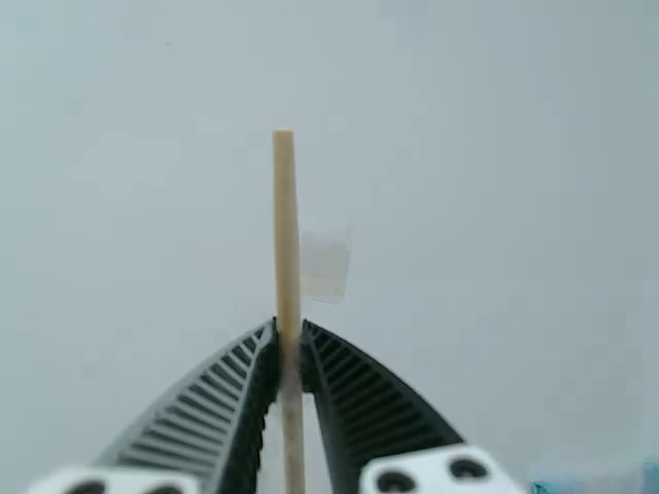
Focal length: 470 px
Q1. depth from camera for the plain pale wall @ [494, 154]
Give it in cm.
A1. 46.3 centimeters.

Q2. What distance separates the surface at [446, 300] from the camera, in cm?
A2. 48.7 centimeters.

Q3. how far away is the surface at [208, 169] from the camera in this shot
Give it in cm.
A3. 39.8 centimeters.

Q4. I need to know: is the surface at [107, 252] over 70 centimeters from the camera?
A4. No.

